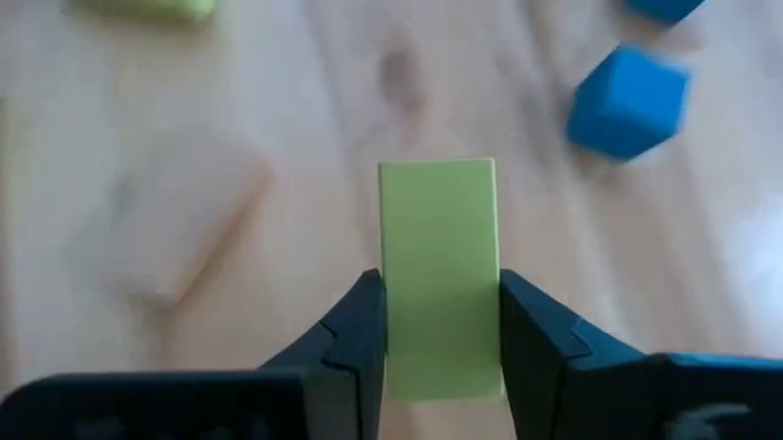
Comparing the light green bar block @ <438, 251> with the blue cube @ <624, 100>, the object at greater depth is the blue cube.
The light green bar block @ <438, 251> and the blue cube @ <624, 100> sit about 4 in from each other.
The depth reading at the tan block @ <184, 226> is 6 in.
